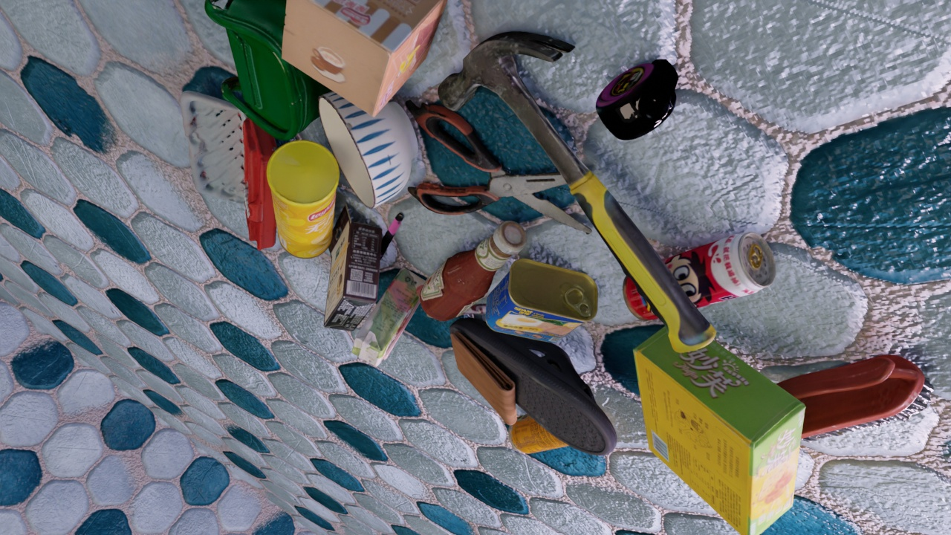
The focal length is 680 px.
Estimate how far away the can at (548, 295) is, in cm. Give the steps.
Edge pixels: (487, 300), (597, 300)
True size across the line of sight: about 12.1 cm
Apparent size = 597 - 487 = 110 px
Depth = focal length * true size / apparent size = 680 * 12.1 / 110 = 74.8 cm
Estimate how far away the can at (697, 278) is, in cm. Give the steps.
Edge pixels: (623, 295), (773, 255)
True size across the line of sight: about 14.2 cm
Apparent size = sqrt((773 - 623)^2 + (295 - 255)^2) = 155 px
Depth = focal length * true size / apparent size = 680 * 14.2 / 155 = 62.3 cm
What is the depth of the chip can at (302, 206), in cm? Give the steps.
Edge pixels: (302, 140), (302, 258)
True size across the line of sight: about 13.5 cm
Apparent size = 258 - 140 = 118 px
Depth = focal length * true size / apparent size = 680 * 13.5 / 118 = 77.8 cm
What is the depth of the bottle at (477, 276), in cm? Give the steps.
Edge pixels: (428, 316), (520, 224)
True size across the line of sight: about 14.8 cm
Apparent size = sqrt((520 - 428)^2 + (316 - 224)^2) = 130 px
Depth = focal length * true size / apparent size = 680 * 14.8 / 130 = 77.4 cm
